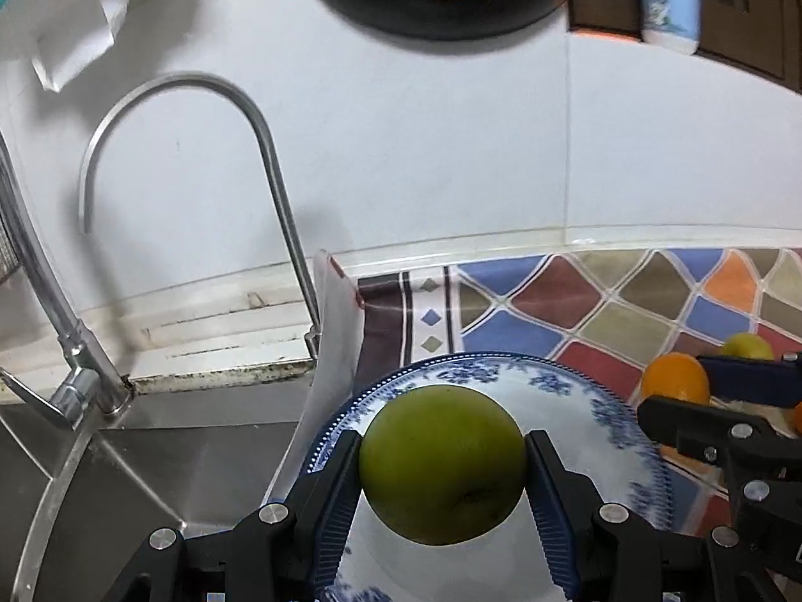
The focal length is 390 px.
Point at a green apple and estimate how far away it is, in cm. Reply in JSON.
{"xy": [441, 457], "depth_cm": 9.5}
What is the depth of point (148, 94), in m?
0.124
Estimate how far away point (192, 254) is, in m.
0.332
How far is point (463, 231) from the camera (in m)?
0.352
